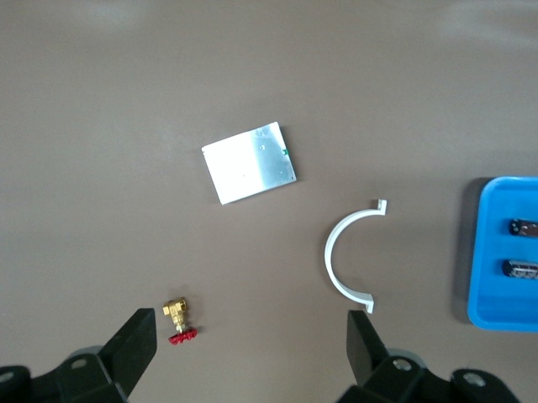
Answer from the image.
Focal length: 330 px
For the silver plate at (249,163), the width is 13 cm.
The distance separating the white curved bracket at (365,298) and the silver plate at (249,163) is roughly 31 cm.
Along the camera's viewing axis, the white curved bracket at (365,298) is 57 cm out.
